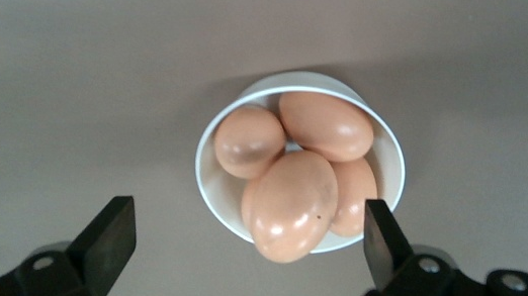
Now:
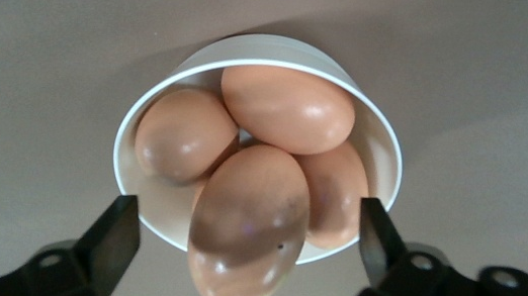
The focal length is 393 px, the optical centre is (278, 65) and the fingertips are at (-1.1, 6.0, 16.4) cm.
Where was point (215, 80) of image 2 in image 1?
[275, 101]
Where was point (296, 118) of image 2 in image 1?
[332, 133]
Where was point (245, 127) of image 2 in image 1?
[294, 137]
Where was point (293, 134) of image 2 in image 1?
[329, 145]
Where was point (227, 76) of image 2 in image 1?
[284, 98]
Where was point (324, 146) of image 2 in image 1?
[349, 157]
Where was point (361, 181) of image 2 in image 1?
[373, 187]
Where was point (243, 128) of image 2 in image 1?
[292, 138]
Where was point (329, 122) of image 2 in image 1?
[355, 139]
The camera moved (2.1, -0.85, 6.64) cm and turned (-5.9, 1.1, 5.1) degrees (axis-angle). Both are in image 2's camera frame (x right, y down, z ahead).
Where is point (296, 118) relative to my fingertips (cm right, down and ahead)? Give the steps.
Match in image 1: (332, 133)
Lens distortion: small
Without the rotation = (332, 133) rotated by (5.9, -1.1, -5.1) degrees = (328, 87)
Parallax in x = 328 − 296 = 32 px
Pixels from centre = 328 − 278 = 50 px
Depth = (focal length × move right − pixels from centre × move ahead) / parallax = (393 × 2.1 − 50 × 6.64) / 32 = (825.3 − 332) / 32 = 493.3 / 32 = 15.4 cm
Right of the camera = (x − centre x) × depth / focal length = (296 − 278) × 15.4 / 393 = 0.7 cm
Down from the camera = (y − centre y) × depth / focal length = (118 − 65) × 15.4 / 393 = 2.1 cm
Offset = (right, down, depth) − fingertips = (0.7, 2.1, 15.4) − (-1.1, 6.0, 16.4) = (1.8, -3.9, -1.0) cm
Between the fingers? no
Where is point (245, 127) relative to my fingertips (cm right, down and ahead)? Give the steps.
Match in image 1: (294, 137)
Lens distortion: small
Without the rotation = (294, 137) rotated by (5.9, -1.1, -5.1) degrees = (291, 94)
Parallax in x = 291 − 245 = 46 px
Pixels from centre = 291 − 278 = 13 px
Depth = (focal length × move right − pixels from centre × move ahead) / parallax = (393 × 2.1 − 13 × 6.64) / 46 = (825.3 − 86.32) / 46 = 738.98 / 46 = 16.1 cm
Right of the camera = (x − centre x) × depth / focal length = (245 − 278) × 16.1 / 393 = -1.4 cm
Down from the camera = (y − centre y) × depth / focal length = (127 − 65) × 16.1 / 393 = 2.5 cm
Offset = (right, down, depth) − fingertips = (-1.4, 2.5, 16.1) − (-1.1, 6.0, 16.4) = (-0.3, -3.5, -0.3) cm
Between the fingers? no
